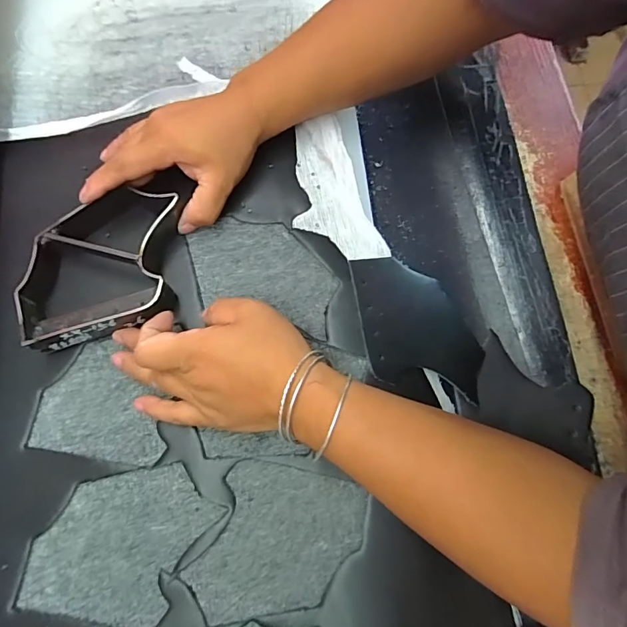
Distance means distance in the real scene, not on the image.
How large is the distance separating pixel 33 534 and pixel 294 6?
0.52 m

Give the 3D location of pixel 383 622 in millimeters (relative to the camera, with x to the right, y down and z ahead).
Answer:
(46, 204, 283)

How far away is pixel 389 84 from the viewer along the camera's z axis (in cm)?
36.3

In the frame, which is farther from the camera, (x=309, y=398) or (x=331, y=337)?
(x=331, y=337)

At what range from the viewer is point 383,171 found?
1.384 ft

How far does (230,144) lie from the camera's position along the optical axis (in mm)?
340

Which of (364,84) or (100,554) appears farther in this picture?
(364,84)

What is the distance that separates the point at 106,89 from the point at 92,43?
0.06 metres

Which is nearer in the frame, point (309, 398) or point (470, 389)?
point (309, 398)

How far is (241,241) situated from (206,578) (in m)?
0.25

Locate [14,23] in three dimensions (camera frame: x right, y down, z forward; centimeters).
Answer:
(-30.1, -29.2, 43.3)

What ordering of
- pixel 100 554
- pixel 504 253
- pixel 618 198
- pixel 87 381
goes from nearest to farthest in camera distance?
pixel 618 198 → pixel 100 554 → pixel 87 381 → pixel 504 253

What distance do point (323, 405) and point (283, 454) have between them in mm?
75

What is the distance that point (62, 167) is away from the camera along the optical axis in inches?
15.32

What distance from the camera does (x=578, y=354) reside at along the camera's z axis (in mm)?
353

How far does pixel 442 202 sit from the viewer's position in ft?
1.34

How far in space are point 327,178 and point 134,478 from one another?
0.28 m

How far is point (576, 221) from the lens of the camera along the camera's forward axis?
1.235 feet

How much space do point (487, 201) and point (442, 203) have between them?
39mm

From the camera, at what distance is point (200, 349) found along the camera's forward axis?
27.9cm

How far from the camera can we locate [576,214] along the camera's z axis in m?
0.38

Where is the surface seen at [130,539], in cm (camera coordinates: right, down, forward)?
(-13.0, 16.0, 30.4)

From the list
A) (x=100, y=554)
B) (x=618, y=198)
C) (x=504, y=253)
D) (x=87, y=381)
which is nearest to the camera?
(x=618, y=198)
